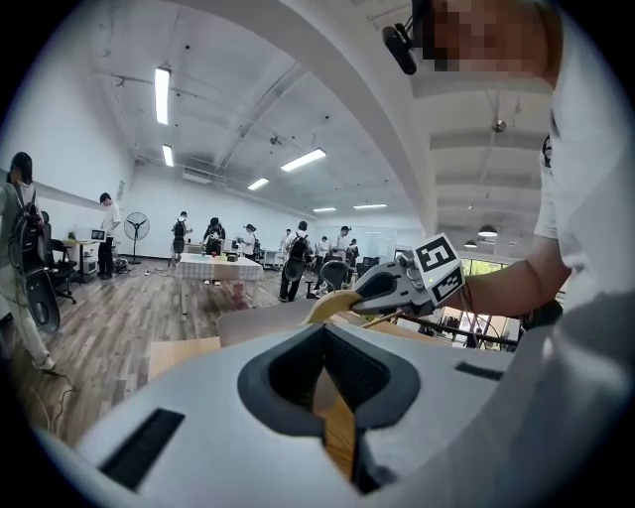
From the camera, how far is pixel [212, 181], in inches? 153.2
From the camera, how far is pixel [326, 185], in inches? 200.9
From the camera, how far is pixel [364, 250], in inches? 213.7
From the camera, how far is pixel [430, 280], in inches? 7.0
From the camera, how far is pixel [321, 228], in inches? 234.0
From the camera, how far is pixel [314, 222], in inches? 240.8
